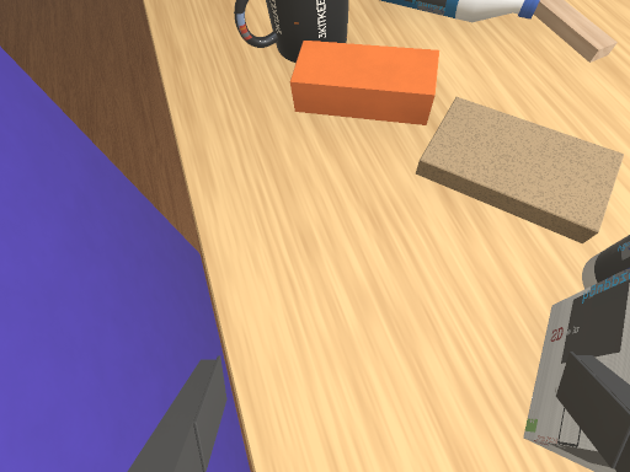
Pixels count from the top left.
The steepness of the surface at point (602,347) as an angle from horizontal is 90 deg.
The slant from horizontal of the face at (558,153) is 0 deg.
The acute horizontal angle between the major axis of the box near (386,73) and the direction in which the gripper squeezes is 12 deg.
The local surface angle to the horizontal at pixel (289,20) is 88 deg.
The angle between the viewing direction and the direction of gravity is 26 deg.
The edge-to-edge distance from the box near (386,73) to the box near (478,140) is 1.3 centimeters.
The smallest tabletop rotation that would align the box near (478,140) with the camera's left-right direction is 31 deg.
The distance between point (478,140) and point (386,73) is 9.9 centimeters.
